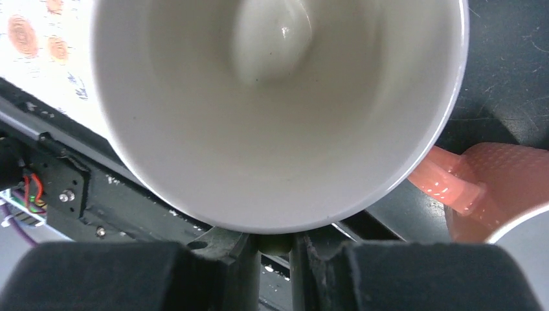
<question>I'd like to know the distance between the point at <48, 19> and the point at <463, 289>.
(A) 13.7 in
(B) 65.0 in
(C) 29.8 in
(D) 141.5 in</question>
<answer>(A)</answer>
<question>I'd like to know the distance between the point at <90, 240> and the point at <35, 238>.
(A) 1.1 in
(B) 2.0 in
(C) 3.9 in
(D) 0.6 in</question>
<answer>(C)</answer>
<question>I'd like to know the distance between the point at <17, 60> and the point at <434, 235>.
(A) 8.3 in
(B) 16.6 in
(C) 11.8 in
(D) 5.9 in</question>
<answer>(B)</answer>
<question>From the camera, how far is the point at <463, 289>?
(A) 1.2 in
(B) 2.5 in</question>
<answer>(A)</answer>
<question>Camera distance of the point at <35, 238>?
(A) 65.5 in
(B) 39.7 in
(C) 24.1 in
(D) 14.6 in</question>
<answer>(D)</answer>
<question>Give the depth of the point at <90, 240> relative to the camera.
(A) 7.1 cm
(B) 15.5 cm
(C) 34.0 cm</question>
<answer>(C)</answer>
